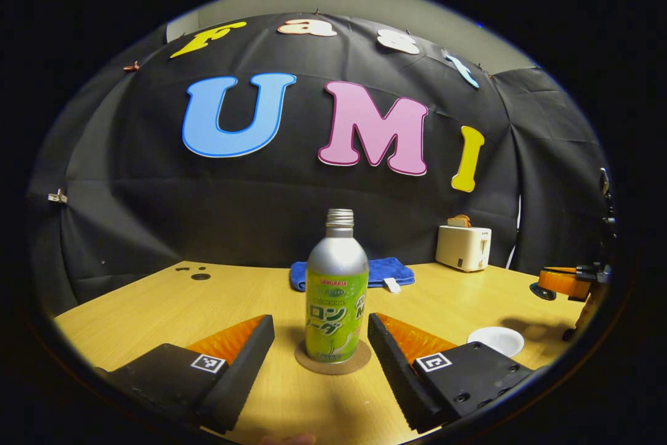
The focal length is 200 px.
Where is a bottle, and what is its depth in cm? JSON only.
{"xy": [336, 291], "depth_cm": 15.5}
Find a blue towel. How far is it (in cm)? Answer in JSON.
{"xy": [383, 272], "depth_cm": 46.8}
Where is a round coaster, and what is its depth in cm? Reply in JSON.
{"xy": [333, 365], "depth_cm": 16.2}
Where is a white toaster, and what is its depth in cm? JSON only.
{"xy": [463, 248], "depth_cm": 50.5}
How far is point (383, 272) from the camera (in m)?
0.471
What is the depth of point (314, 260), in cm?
16.6
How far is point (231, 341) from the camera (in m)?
0.094
